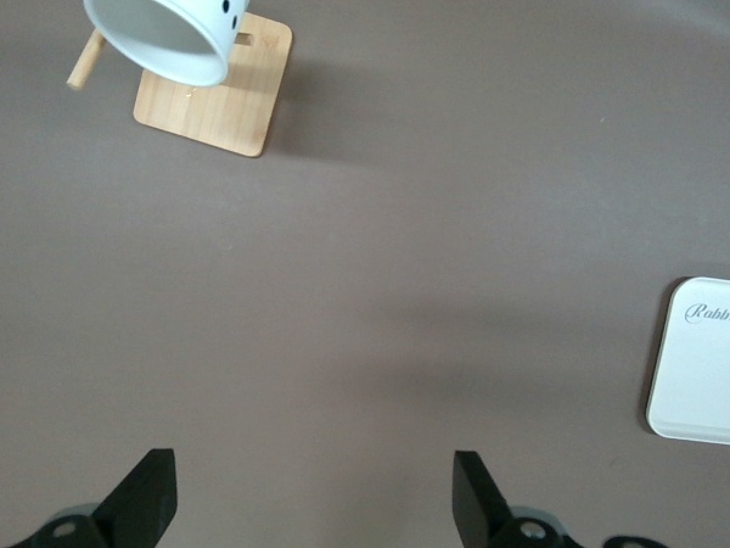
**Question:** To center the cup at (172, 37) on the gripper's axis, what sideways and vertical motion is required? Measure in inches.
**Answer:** 4.6 to the left, 9.4 up

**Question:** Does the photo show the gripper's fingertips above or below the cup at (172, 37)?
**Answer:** below

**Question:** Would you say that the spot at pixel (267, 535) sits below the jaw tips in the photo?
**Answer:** yes

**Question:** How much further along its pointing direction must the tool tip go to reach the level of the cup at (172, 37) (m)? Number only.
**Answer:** 0.203

